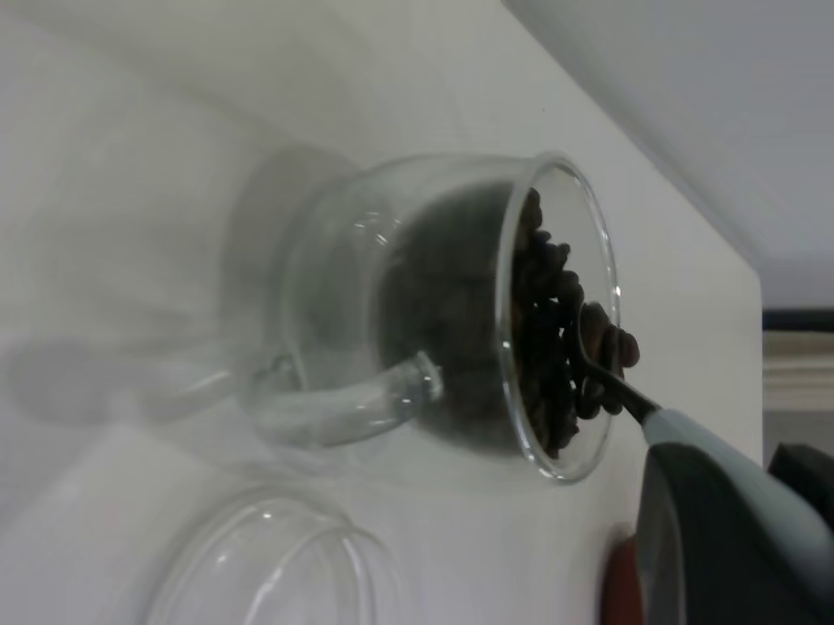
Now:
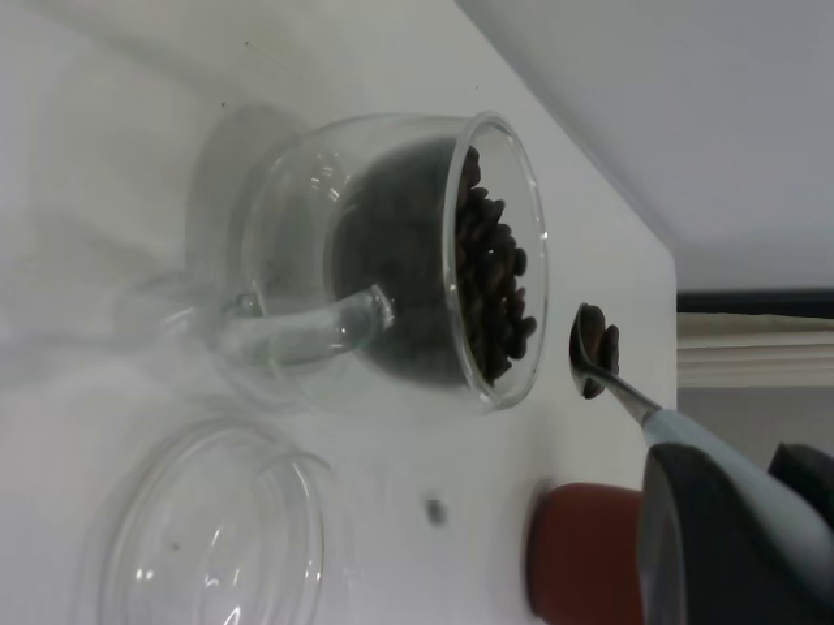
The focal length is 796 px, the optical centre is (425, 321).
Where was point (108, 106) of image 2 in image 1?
[132, 160]
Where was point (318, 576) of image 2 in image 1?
out of view
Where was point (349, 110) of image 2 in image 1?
[402, 145]
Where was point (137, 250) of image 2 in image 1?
[165, 314]
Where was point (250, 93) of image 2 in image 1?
[292, 135]
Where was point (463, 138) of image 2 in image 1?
[521, 181]
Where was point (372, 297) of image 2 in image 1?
[417, 368]
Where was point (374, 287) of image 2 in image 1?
[420, 354]
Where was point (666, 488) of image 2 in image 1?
on the gripper
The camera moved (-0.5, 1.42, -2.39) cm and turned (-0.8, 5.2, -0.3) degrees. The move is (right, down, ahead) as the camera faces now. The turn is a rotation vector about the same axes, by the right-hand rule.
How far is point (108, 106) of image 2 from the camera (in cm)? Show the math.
Match in image 1: (132, 160)
Lens distortion: small
Corrected for the turn = (132, 160) rotated by (0.8, -5.2, 0.3) degrees = (47, 140)
Disparity in x = 47 - 108 = -61 px
Pixels from centre = 47 - 425 = -378 px
Depth = (focal length · move right - pixels from centre · move ahead) / disparity = (796 · (-0.5) - (-378) · (-2.39)) / (-61) = (-398 - 903.42) / (-61) = -1301.42 / (-61) = 21.3 cm
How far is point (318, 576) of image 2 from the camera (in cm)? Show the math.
Match in image 1: out of view, so can't triangulate
Depth ≈ 29.1 cm
